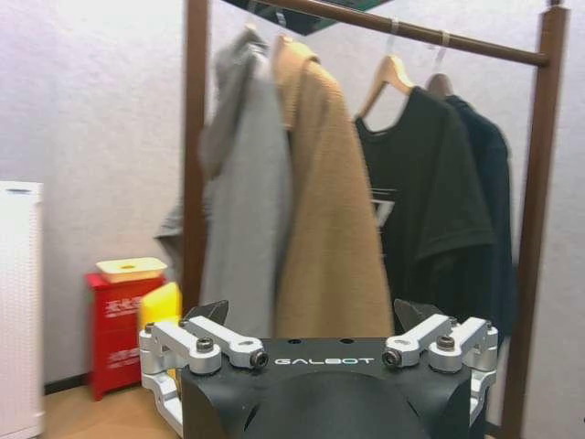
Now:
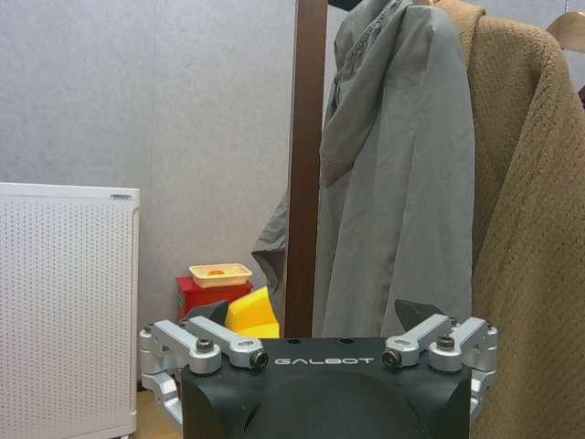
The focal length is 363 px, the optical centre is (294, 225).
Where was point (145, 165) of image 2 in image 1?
[47, 159]
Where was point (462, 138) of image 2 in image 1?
[272, 149]
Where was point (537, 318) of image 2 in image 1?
[327, 262]
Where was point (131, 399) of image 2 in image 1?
[37, 400]
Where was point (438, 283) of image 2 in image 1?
[256, 240]
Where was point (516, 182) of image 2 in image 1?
[314, 177]
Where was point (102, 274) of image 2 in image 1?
[0, 272]
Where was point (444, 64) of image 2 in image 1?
[263, 101]
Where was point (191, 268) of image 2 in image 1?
[99, 264]
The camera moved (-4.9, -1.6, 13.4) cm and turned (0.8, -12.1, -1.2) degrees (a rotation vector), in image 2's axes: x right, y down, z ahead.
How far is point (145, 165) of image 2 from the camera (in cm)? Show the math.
Same point in image 1: (47, 159)
Lens distortion: small
Corrected for the turn = (47, 159) rotated by (-0.8, 12.1, 1.2) degrees = (148, 167)
Shift in x = 148 - 145 = 3 px, too small to triangulate
Depth by eye ≈ 174.1 cm
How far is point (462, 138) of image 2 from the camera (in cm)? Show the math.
Same point in image 1: (272, 149)
Lens distortion: small
Corrected for the turn = (272, 149) rotated by (-0.8, 12.1, 1.2) degrees = (351, 154)
Shift in x = 351 - 462 = -111 px
Pixels from centre = 351 - 294 = 57 px
Depth = (focal length * move right - pixels from centre * move ahead) / shift = (363 * (-4.9) - 57 * 13.4) / (-111) = (-1778.7 - 763.8) / (-111) = -2542.5 / (-111) = 22.9 cm
